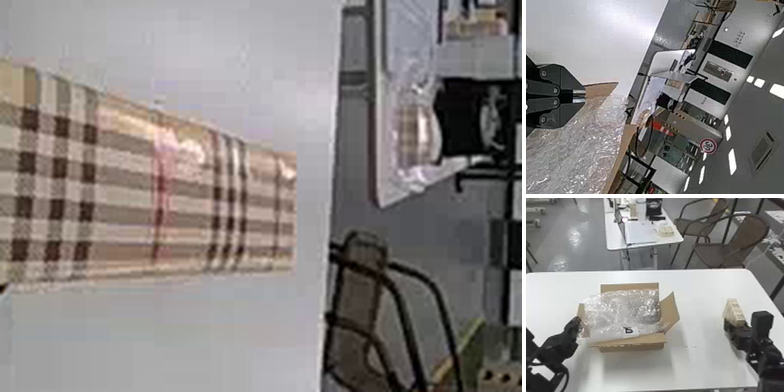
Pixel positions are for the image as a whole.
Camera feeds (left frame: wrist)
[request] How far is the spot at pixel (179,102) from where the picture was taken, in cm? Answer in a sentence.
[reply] From the viewpoint of this photo, the spot at pixel (179,102) is 31.2 centimetres away.
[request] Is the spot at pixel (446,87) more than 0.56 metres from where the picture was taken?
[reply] Yes
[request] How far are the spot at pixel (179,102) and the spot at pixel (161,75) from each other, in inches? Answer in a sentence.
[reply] The Euclidean distance from the spot at pixel (179,102) to the spot at pixel (161,75) measures 0.8 inches.
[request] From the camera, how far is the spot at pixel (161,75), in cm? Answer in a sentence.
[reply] The z-distance from the camera to the spot at pixel (161,75) is 29.6 centimetres.
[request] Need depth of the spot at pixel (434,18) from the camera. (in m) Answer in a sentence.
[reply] From where the picture was taken, the spot at pixel (434,18) is about 1.295 metres away.
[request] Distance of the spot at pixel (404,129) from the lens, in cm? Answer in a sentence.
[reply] The distance between the lens and the spot at pixel (404,129) is 106.0 centimetres.
